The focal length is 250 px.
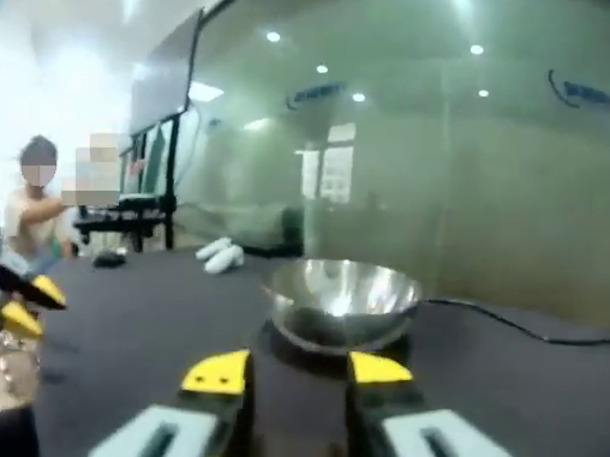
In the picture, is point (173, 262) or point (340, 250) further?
point (340, 250)

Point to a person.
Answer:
(37, 208)

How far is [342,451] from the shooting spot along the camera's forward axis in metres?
0.14

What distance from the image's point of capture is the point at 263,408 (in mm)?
185

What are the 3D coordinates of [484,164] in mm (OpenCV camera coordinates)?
(401, -147, 449)

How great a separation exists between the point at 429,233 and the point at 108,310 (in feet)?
2.23

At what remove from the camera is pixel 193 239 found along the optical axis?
1.33m

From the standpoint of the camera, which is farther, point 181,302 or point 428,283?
point 428,283

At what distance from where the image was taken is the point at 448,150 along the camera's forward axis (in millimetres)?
506

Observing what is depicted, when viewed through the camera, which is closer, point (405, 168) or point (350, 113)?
point (405, 168)

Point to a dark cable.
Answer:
(516, 326)

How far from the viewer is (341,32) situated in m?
0.65

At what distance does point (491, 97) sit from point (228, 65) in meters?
1.17

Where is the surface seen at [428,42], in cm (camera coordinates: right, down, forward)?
(33.2, -50.6, 48.3)

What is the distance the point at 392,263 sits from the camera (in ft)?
2.08

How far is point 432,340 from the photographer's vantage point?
0.32 meters

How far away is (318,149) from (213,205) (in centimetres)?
65.5

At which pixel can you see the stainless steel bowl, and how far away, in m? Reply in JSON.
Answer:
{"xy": [344, 296], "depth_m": 0.354}

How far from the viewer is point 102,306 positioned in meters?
0.30

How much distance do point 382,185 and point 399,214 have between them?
0.09 m
